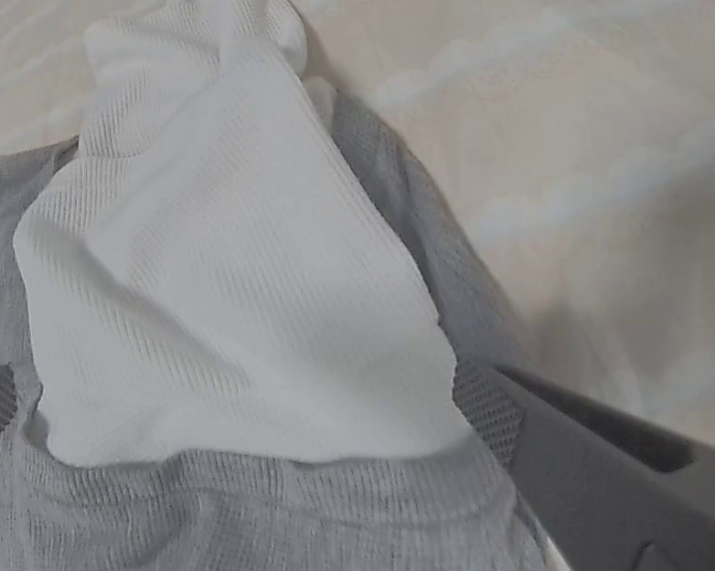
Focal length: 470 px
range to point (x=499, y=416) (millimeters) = 96
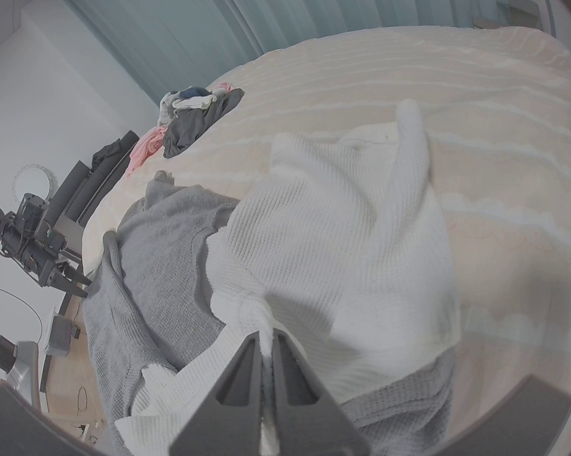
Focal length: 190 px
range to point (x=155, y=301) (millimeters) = 170
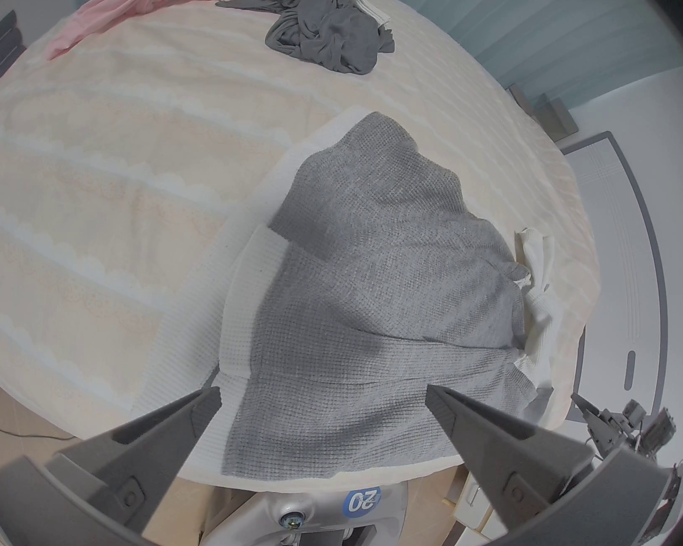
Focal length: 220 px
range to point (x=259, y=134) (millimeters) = 165
